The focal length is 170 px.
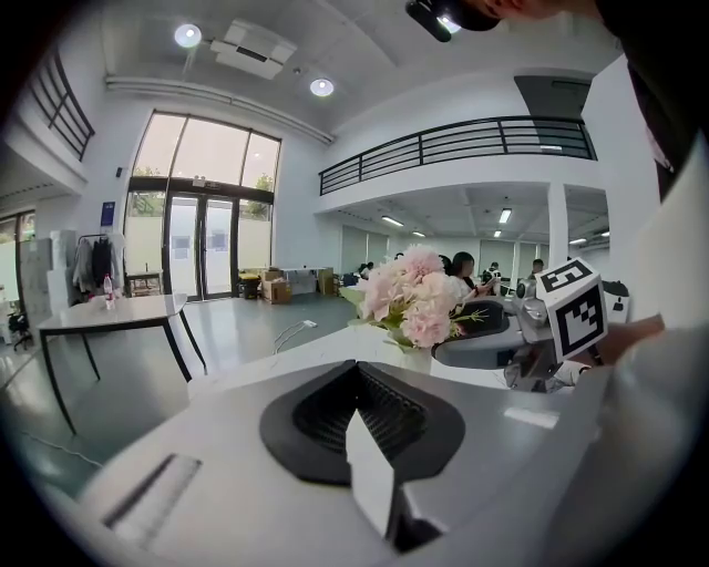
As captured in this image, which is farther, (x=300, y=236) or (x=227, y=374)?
(x=300, y=236)

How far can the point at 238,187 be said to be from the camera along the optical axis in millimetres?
3339

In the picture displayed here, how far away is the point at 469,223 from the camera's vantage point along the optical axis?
4.370m

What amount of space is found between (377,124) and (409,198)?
2.063 meters

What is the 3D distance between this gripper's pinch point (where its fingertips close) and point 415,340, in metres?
0.063

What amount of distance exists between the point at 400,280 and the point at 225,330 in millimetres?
2882

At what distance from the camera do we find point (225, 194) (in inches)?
124.41

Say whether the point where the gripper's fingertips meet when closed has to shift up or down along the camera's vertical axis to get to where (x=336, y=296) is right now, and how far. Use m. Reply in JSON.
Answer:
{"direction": "down", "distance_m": 0.406}

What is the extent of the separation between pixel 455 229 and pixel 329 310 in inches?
205.81

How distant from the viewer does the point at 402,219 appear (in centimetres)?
521.1

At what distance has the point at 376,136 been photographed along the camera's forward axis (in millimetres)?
3260

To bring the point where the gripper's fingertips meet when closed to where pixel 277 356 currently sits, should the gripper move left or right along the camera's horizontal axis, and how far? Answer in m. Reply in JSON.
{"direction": "left", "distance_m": 0.247}

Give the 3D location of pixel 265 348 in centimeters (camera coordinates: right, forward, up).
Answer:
(-106.9, 184.1, -84.0)

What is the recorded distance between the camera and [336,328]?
99.96 inches

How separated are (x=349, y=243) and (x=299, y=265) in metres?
2.121

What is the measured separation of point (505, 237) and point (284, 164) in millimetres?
7662

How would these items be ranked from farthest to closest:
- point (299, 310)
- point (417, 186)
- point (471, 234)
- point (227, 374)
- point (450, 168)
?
point (471, 234), point (299, 310), point (417, 186), point (450, 168), point (227, 374)

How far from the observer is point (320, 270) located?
4997 millimetres

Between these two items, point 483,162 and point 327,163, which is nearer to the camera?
point 483,162

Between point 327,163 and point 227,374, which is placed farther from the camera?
point 327,163

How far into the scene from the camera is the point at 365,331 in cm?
70.7

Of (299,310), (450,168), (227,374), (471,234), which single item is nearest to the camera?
(227,374)

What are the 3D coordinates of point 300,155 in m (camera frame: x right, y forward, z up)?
(-1.496, 4.088, 3.613)

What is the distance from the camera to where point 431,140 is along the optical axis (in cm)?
246.9

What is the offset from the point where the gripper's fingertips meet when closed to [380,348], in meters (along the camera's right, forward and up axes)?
(0.093, 0.467, -0.194)

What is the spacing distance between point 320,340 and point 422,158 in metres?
3.562

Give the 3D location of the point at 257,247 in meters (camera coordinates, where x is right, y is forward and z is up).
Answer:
(-2.494, 4.028, 0.858)
